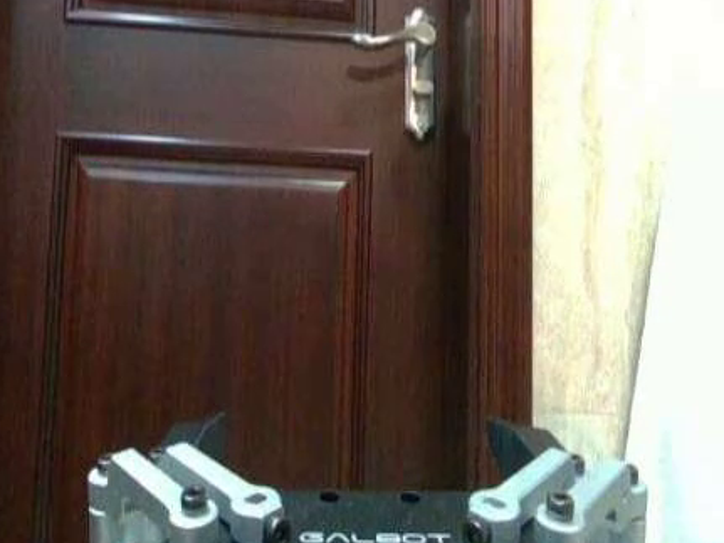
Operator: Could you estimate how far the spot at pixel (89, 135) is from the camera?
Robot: 29.6 inches
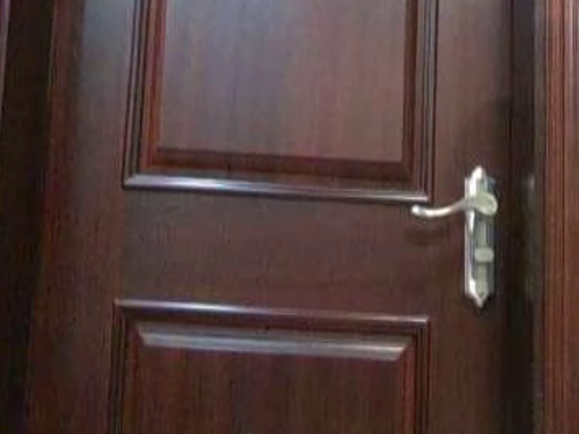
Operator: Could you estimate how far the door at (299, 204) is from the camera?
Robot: 30.7 inches
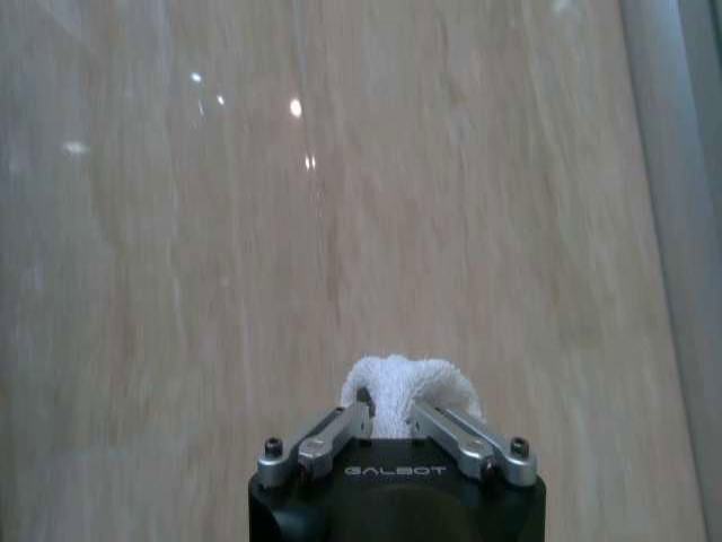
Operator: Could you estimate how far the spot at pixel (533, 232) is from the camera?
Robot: 10.6 inches
